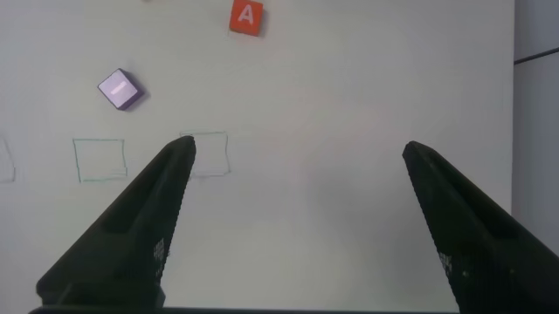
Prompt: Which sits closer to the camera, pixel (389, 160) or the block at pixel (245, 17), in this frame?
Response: The block at pixel (245, 17)

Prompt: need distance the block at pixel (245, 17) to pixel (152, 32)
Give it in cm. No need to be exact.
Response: 10 centimetres

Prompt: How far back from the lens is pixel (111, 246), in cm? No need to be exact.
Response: 7 centimetres

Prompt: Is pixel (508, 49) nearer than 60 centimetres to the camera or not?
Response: Yes

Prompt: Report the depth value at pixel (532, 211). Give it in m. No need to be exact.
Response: 0.35 metres

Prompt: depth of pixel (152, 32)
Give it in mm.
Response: 293 millimetres

